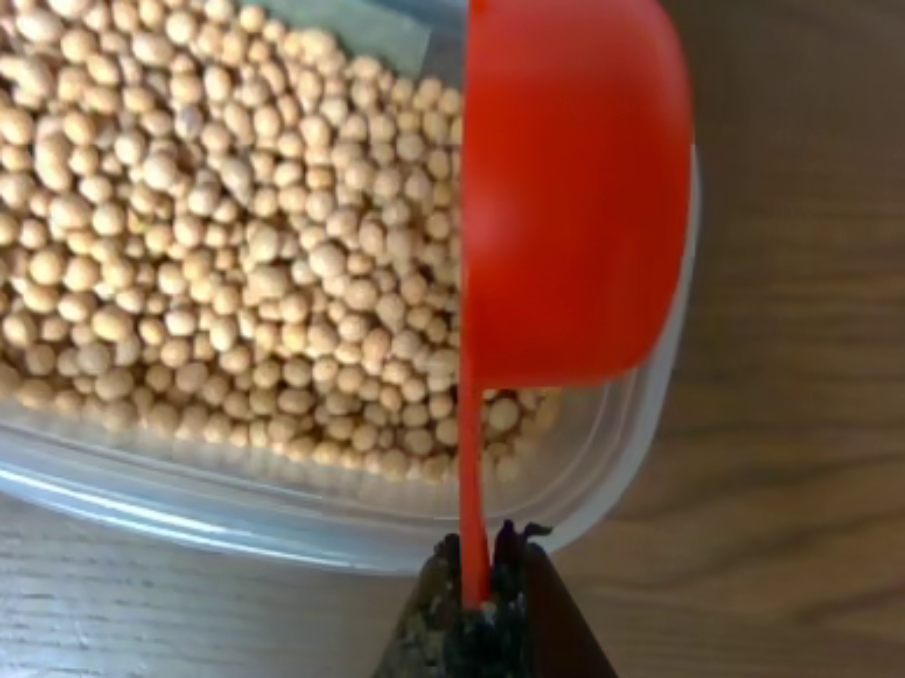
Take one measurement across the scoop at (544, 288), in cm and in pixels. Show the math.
True span ≈ 2.8 cm
Edges: (462, 286), (672, 292)
Span in the image = sqrt((672 - 462)^2 + (292 - 286)^2) = 210 px
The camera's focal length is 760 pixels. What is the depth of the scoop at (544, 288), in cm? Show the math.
Depth = focal length * true span / span in the image = 760 * 2.8 / 210 = 10.1 cm
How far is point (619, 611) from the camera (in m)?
0.23
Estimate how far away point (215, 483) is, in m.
0.15
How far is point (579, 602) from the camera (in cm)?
22.5
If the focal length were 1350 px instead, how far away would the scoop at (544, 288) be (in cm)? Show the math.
Depth = focal length * true span / span in the image = 1350 * 2.8 / 210 = 18.0 cm
